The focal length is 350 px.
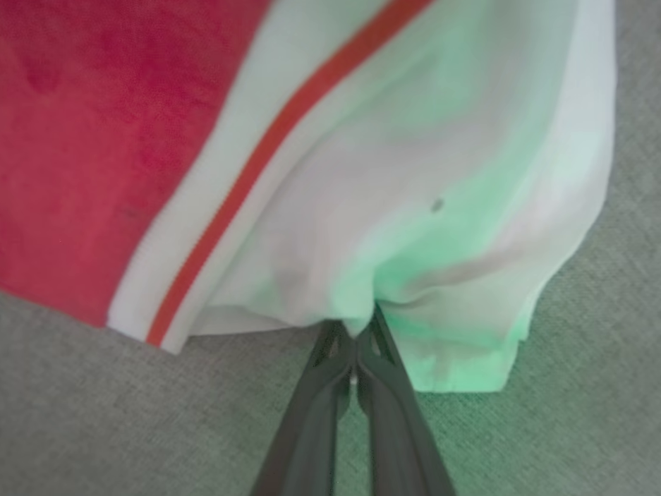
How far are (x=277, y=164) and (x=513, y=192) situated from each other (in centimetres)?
5.2

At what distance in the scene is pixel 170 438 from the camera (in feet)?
0.313

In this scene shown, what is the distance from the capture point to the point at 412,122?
0.252 feet

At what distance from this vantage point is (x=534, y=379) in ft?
0.317

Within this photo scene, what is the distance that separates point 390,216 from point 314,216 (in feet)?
0.056

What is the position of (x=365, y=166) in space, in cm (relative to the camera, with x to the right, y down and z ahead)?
(0.8, -1.8, 7.7)

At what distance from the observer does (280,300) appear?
84mm

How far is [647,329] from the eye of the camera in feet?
0.314

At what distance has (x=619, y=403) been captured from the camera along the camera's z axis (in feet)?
0.328

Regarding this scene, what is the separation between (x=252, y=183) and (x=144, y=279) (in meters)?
0.035

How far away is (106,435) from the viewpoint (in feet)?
0.309

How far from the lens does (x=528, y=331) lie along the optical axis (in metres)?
0.093

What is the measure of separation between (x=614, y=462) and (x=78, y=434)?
0.525ft

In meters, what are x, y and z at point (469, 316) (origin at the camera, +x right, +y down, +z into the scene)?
(0.033, 0.016, 0.082)

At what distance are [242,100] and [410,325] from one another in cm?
6.6

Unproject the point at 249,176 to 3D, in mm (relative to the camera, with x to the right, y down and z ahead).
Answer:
(-18, -16, 80)

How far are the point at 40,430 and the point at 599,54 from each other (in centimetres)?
16.8

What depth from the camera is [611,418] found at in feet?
0.332
